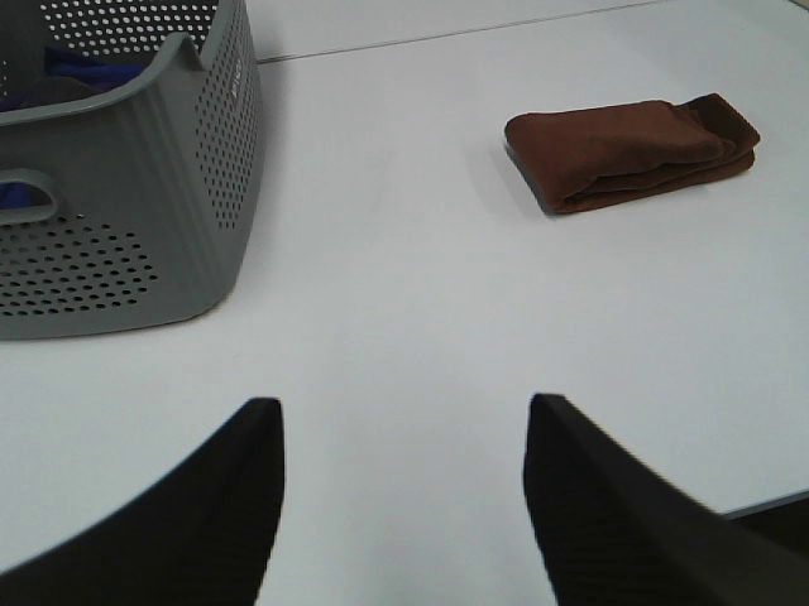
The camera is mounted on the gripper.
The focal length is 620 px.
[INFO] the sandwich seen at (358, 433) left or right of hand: Not in frame
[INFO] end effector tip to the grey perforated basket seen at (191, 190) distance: 307 millimeters
